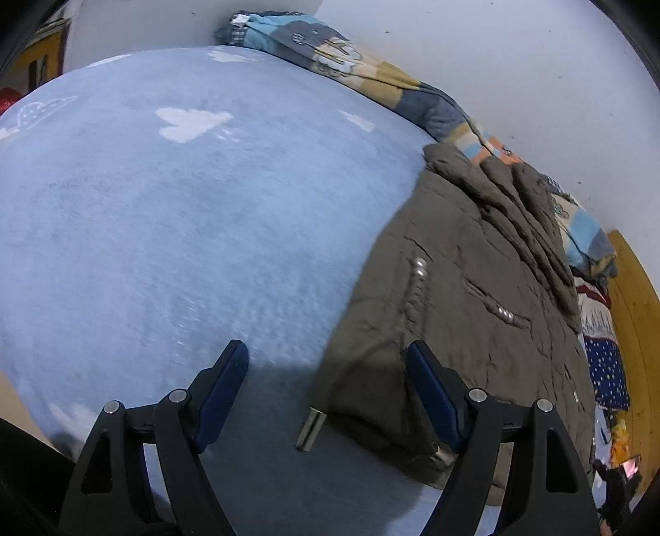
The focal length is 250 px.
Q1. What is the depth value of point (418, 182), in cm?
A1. roughly 27 cm

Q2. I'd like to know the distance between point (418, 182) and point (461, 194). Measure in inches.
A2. roughly 3 in

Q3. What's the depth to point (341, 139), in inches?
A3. roughly 12 in

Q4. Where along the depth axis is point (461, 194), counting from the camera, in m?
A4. roughly 0.29 m

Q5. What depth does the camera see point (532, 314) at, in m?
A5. roughly 0.22 m

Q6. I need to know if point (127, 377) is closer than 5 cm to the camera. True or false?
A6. false

